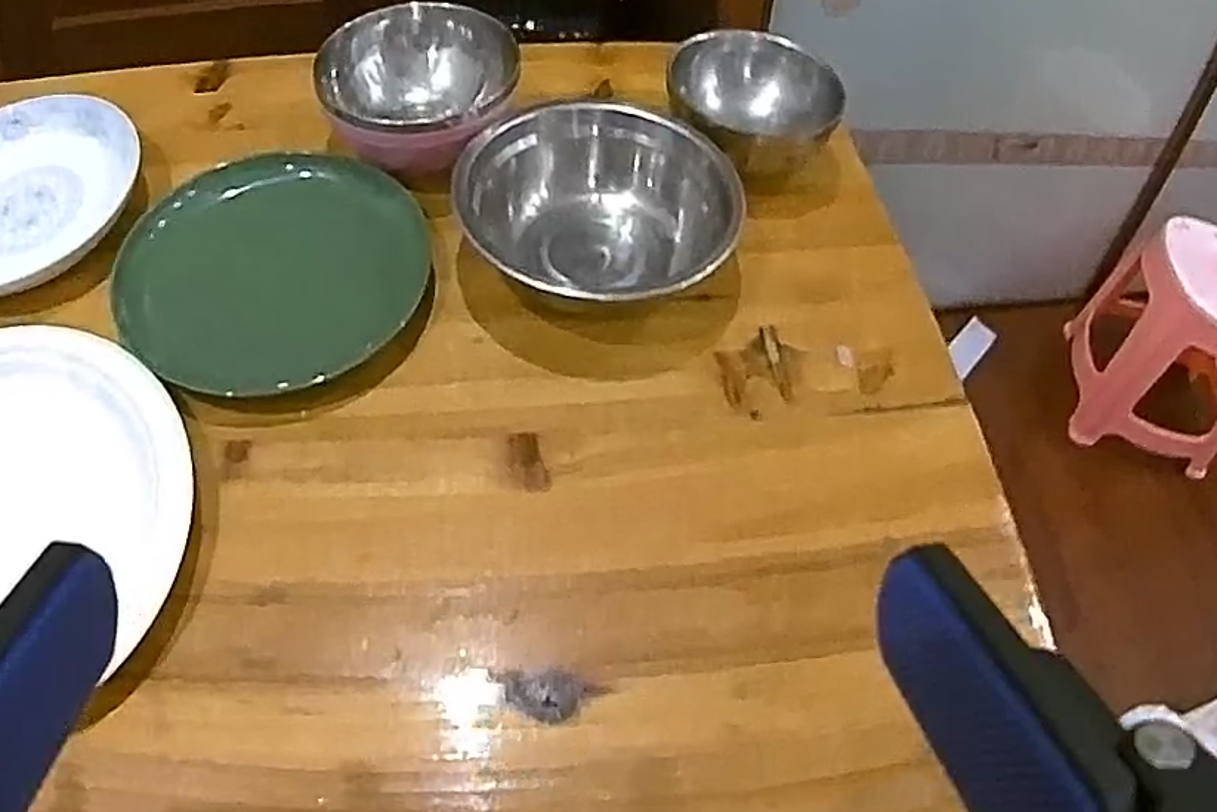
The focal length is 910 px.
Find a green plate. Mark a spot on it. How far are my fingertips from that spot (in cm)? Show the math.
Where the fingertips would meet: pixel (504, 534), depth ~ 12.9 cm
Green plate: pixel (272, 272), depth ~ 48.1 cm
Ahead = object depth - fingertip depth = 48.1 - 12.9 = 35.2 cm
Right of the fingertips ~ -12.3 cm
Down from the fingertips ~ -4.3 cm
Total distance = sqrt(ahead**2 + right**2 + down**2) = sqrt(35.2**2 + (-12.3)**2 + (-4.3)**2) = 37.5 cm
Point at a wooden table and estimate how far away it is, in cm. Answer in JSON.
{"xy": [573, 675], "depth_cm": 34.4}
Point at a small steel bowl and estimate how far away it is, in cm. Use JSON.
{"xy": [757, 93], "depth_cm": 54.2}
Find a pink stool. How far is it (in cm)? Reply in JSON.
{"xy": [1185, 336], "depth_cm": 98.3}
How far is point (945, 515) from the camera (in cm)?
38.7
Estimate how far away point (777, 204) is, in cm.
52.9
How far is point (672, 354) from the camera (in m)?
0.454
